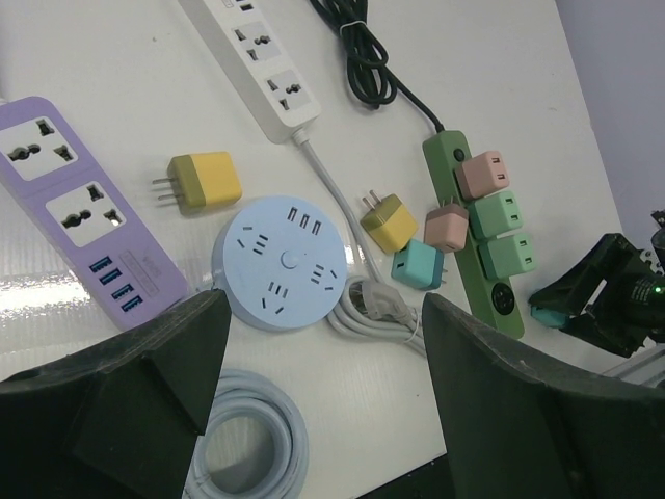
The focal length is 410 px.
longest extent of the plug at (389, 222) = 6.3cm
gripper opening for the plug at (389, 222) = 4.4cm
which farther the green power strip at (490, 296) vs the white power strip at (232, 26) = The green power strip
